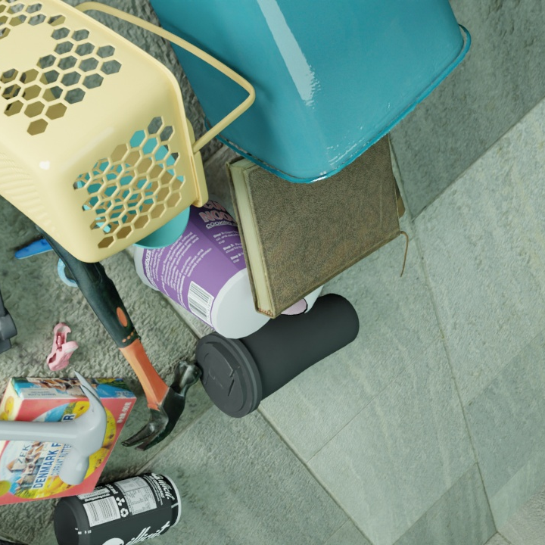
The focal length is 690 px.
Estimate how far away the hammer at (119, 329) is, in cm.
70.5
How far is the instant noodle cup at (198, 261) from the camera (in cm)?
71.0
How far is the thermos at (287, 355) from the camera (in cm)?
87.4
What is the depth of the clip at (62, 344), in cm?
71.0
